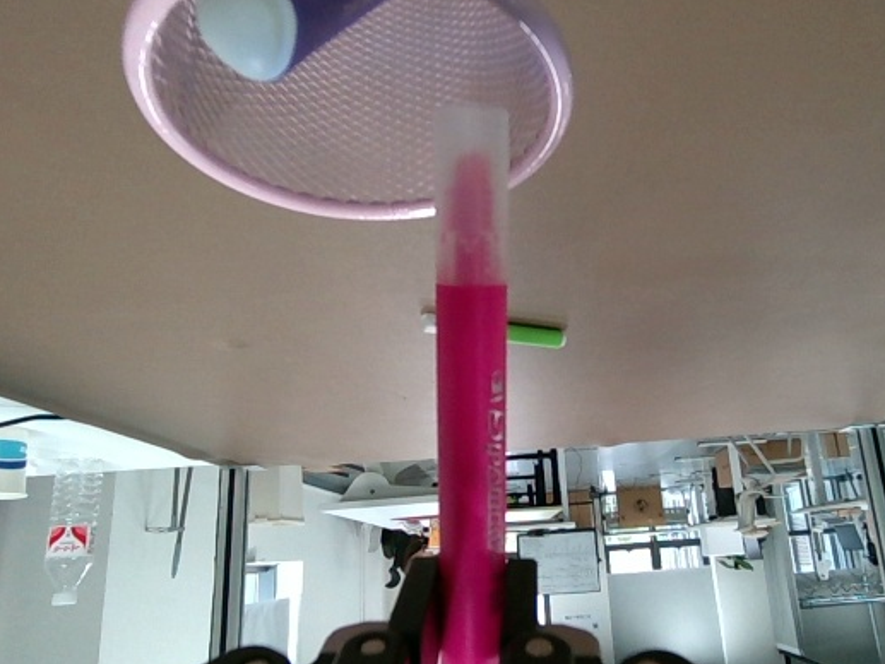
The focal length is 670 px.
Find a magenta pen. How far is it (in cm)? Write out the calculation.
Pixel: (473, 134)
Edge pixels: (439, 408), (505, 408)
Size in the image = 505 - 439 = 66 px
Actual size ≈ 1.4 cm
Depth = focal length × actual size / size in the image = 670 × 1.4 / 66 = 14.2 cm
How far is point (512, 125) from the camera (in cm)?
15.4
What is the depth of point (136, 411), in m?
0.775
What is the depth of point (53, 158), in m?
0.303
